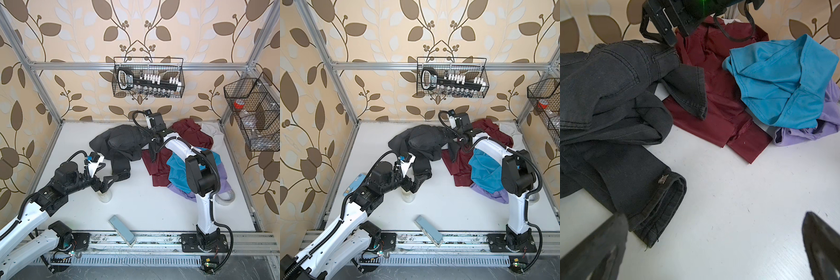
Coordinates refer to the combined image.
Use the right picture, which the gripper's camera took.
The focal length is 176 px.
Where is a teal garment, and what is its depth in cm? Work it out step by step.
Position in the image: (780, 82)
Endpoints: (725, 59), (825, 92)
Apparent size = √((825 - 725)² + (92 - 59)²) = 105 px
Actual size ≈ 24.1 cm
Distance from the camera = focal length · actual size / apparent size = 176 · 24.1 / 105 = 40.4 cm
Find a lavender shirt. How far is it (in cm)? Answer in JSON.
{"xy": [805, 134], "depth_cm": 40.3}
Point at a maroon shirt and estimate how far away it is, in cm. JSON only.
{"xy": [726, 95], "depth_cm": 45.6}
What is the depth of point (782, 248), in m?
0.290
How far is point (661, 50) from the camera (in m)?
0.331
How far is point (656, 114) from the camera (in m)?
0.332
